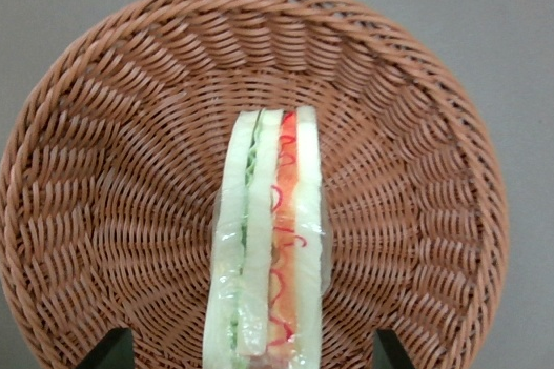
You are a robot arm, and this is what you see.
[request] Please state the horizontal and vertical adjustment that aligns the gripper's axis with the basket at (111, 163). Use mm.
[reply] left 104mm, up 61mm
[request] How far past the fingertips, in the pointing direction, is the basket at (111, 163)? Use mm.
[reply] 120mm
